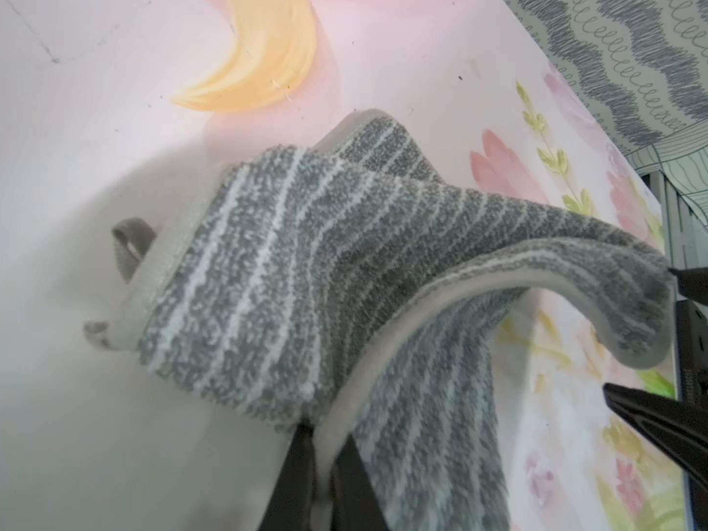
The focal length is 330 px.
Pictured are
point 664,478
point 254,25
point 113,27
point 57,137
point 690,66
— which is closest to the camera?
point 57,137

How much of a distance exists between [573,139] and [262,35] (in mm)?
334

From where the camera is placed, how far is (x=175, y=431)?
0.101m

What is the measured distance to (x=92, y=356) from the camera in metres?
0.094

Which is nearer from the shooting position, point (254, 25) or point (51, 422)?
point (51, 422)

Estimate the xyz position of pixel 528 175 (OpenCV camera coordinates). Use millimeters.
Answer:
(140, -69, 280)

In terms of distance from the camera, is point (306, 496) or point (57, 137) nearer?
point (306, 496)

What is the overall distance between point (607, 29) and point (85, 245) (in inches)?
21.92

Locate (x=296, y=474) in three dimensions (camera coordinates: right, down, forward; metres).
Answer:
(-0.013, 0.043, 0.074)

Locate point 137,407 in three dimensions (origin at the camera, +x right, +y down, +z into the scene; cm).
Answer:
(-6.8, 4.1, 9.7)

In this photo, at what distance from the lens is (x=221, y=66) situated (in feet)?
0.485

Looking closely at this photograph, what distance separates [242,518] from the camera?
10.5 cm

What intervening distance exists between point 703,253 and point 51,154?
65.3cm

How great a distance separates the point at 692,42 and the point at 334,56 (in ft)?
1.446

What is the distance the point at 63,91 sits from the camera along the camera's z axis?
0.108 m

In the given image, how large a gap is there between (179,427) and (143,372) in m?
0.020

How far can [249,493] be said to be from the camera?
10.9cm

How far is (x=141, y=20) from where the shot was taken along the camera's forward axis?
131 millimetres

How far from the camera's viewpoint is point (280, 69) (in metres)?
0.167

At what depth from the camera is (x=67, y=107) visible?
0.351 feet

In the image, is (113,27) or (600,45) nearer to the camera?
(113,27)

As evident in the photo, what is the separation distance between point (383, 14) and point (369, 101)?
0.281 feet

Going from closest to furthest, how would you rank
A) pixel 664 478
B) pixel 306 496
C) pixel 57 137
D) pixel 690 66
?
pixel 306 496, pixel 57 137, pixel 664 478, pixel 690 66
